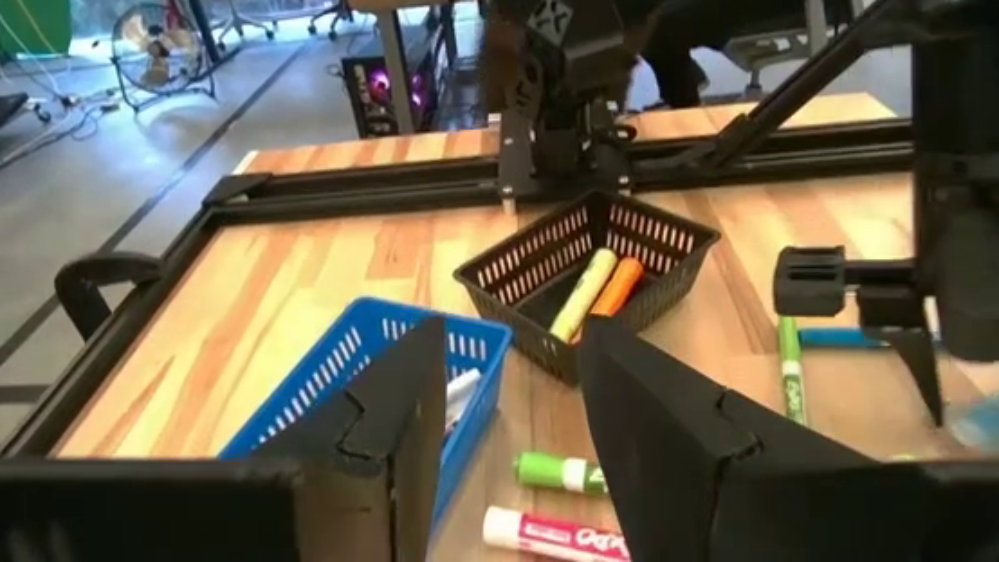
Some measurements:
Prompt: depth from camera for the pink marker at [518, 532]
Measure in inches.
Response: roughly 11.3 inches

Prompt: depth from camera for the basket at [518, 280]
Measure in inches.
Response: roughly 17.4 inches

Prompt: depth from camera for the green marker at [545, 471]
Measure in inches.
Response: roughly 12.4 inches

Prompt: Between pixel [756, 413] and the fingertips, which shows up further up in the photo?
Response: the fingertips

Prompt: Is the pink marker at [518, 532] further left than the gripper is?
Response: no

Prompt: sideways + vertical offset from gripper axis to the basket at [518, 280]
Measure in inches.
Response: right: 1.2 inches and down: 4.8 inches

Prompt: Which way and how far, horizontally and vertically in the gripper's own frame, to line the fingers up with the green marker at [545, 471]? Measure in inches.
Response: right: 1.3 inches and down: 6.6 inches

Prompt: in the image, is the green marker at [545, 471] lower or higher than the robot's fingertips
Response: lower

